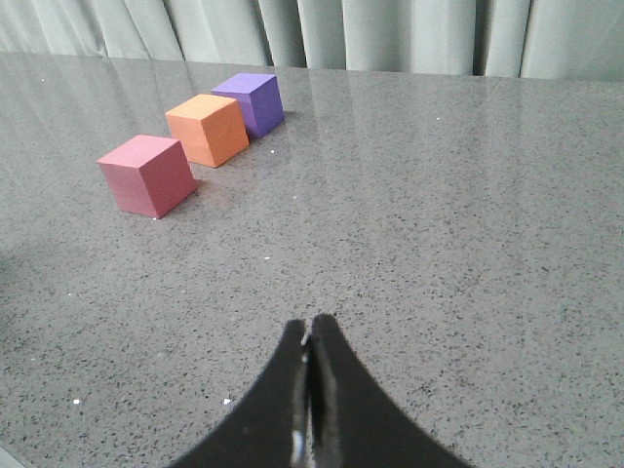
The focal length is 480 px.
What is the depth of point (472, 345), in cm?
30.3
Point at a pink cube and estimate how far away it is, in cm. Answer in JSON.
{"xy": [146, 171], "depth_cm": 45.7}
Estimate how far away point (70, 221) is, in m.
0.504
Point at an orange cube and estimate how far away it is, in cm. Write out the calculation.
Location: (207, 122)
Endpoints: (193, 98), (227, 160)
Size in the image = √((227 − 193)² + (160 − 98)²) = 71 px
True size ≈ 8.4 cm
Depth = focal length × true size ÷ size in the image = 480 × 8.4 ÷ 71 = 56.8 cm
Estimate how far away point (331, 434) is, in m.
0.070
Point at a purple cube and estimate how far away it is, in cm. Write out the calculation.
Location: (254, 90)
Endpoints: (236, 74), (275, 125)
Size in the image = √((275 − 236)² + (125 − 74)²) = 64 px
True size ≈ 8.1 cm
Depth = focal length × true size ÷ size in the image = 480 × 8.1 ÷ 64 = 60.8 cm
